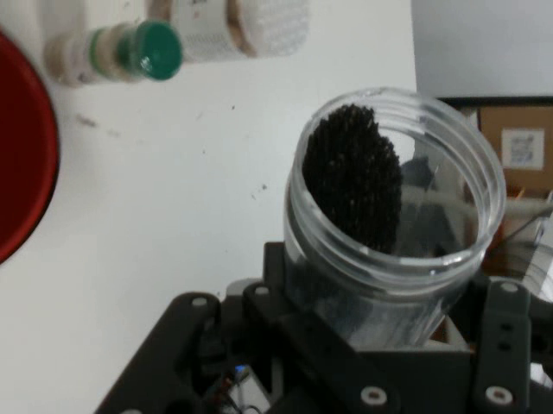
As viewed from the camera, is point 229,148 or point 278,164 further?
point 278,164

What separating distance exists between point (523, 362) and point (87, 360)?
39.0 cm

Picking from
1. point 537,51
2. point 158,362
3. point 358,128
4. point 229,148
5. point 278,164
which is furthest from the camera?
point 537,51

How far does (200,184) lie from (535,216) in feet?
3.138

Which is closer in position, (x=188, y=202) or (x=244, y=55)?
(x=244, y=55)

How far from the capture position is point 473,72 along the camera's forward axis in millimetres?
1317

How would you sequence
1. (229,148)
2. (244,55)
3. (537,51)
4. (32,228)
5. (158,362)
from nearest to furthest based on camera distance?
(158,362) → (32,228) → (244,55) → (229,148) → (537,51)

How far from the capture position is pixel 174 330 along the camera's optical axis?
125mm

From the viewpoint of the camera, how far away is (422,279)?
0.482 feet

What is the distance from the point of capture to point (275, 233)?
59.6cm

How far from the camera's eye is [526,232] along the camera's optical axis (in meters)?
1.220

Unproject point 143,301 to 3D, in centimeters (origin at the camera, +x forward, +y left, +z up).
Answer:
(46.3, 11.8, -8.4)

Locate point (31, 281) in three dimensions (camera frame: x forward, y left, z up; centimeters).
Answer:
(38.5, 17.9, -5.5)

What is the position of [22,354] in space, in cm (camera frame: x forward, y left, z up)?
(38.5, 18.5, -10.8)

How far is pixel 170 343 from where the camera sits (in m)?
0.119

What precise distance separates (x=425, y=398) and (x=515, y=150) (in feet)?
4.432

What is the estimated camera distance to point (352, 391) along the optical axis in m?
0.094

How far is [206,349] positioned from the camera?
13.5cm

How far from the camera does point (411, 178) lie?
0.189m

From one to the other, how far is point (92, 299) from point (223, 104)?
219 millimetres

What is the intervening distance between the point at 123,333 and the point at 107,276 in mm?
55

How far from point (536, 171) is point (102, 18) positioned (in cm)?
118.5

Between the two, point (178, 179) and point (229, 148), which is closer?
point (178, 179)
